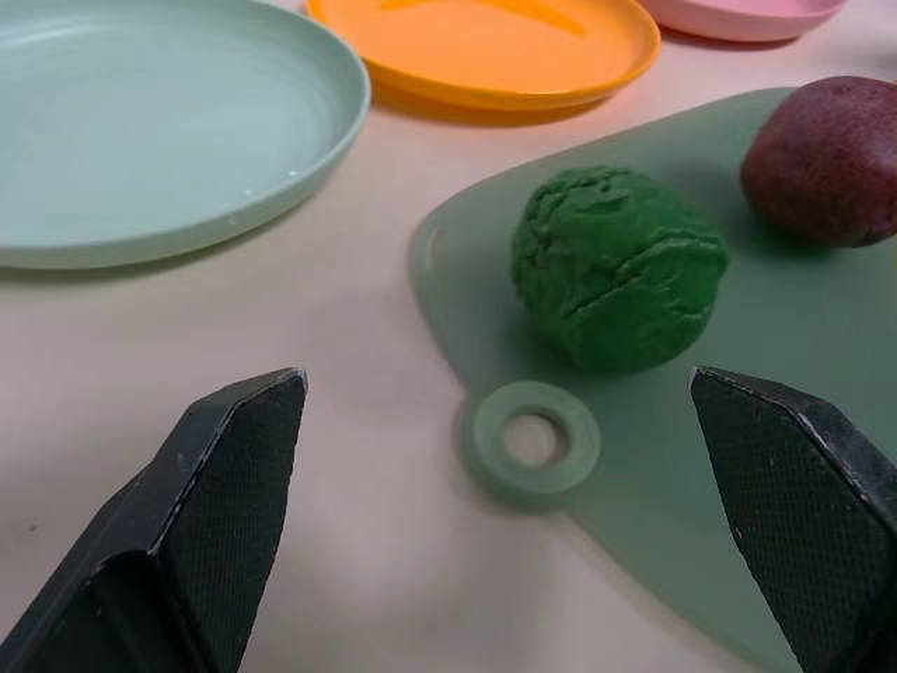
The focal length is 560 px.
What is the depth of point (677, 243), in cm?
13.2
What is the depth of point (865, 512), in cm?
6.0
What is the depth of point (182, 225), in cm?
17.1
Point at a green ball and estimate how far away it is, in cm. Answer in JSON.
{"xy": [615, 265], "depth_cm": 13.5}
